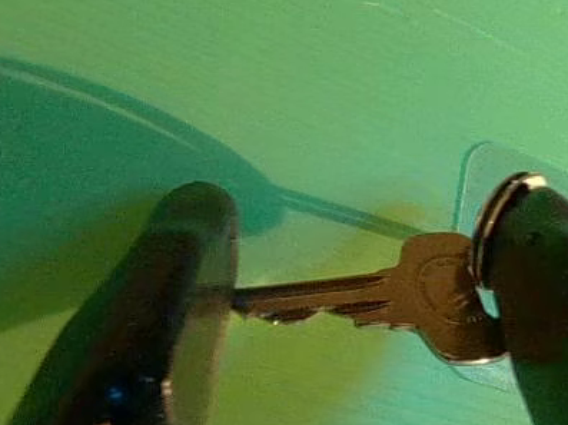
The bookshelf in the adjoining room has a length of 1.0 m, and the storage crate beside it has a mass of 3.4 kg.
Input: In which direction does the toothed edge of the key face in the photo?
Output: The toothed edge of the key faces downward in the photo.
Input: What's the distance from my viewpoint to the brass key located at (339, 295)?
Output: 107 millimeters
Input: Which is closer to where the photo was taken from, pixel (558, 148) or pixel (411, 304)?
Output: pixel (411, 304)
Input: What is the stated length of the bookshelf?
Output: 1.0 m
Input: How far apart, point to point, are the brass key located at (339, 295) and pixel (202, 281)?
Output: 38 millimeters
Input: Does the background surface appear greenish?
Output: Yes, it does.
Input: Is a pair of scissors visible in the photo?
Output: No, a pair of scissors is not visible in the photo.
